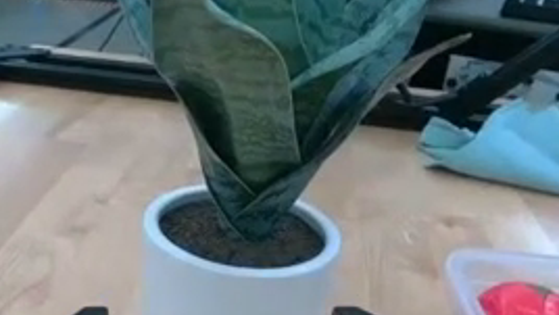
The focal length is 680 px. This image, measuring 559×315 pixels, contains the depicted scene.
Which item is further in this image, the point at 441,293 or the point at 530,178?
the point at 530,178

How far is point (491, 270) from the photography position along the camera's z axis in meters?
0.383

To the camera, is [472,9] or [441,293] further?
[472,9]

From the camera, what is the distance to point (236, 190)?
0.300 m

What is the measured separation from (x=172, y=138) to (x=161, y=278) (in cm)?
34.8

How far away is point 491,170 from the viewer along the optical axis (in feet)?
2.087

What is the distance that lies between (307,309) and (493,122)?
0.411 m

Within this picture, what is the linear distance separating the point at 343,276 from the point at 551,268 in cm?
11.9

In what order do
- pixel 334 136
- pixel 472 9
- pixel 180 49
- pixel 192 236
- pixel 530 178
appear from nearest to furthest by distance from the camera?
pixel 180 49 < pixel 334 136 < pixel 192 236 < pixel 530 178 < pixel 472 9

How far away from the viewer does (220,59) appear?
235 millimetres

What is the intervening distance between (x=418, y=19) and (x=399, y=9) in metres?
0.012

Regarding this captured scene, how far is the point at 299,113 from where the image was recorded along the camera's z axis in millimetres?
278

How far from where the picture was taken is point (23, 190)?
0.495 meters

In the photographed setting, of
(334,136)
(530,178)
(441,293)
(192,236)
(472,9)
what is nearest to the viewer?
(334,136)

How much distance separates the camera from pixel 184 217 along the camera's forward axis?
0.336 m

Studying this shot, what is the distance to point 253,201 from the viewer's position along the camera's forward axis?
30.4cm

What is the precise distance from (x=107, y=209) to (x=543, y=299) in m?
0.289

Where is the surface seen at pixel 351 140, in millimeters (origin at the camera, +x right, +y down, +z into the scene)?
(68, -15, 694)

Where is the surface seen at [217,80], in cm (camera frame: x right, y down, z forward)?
(-2.3, -2.8, 24.9)

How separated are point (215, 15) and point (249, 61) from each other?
0.035 m

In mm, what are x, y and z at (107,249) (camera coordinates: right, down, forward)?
(-114, 60, 433)

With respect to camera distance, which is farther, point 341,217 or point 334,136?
point 341,217

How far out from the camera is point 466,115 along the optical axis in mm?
764
